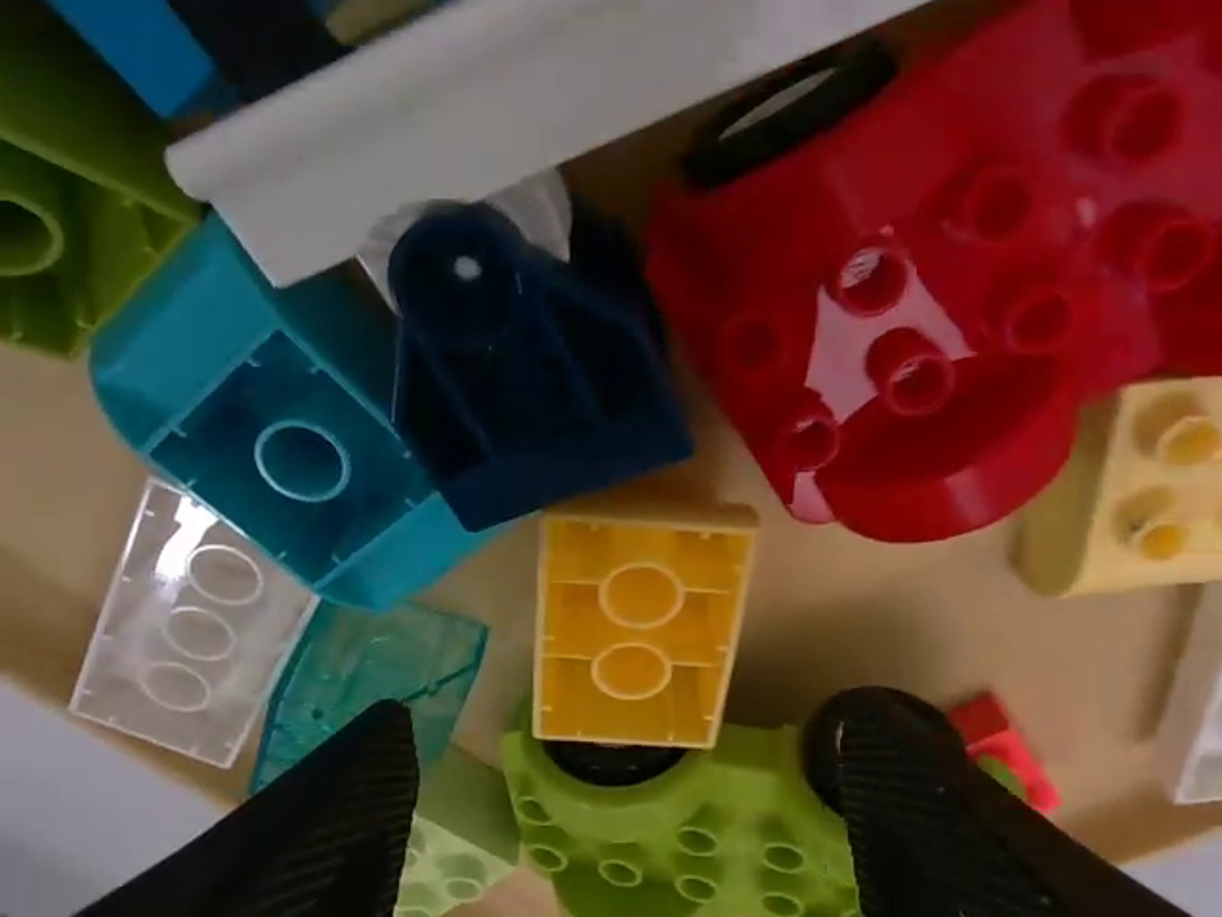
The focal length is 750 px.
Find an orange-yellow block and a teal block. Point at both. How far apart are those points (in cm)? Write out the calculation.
Orange-yellow block: pixel (640, 627), depth ≈ 12.1 cm
Teal block: pixel (289, 449), depth ≈ 10.2 cm
Offset across the image ≈ 5.6 cm
Depth offset = 12.1 - 10.2 = 1.9 cm
Straight-line distance = sqrt(offset across the image^2 + depth offset^2) = sqrt(5.6^2 + 1.9^2) = 5.9 cm
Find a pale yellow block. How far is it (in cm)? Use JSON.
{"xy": [1146, 488], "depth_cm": 11.0}
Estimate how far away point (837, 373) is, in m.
0.099
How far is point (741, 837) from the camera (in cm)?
14.7
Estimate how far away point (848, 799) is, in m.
0.093
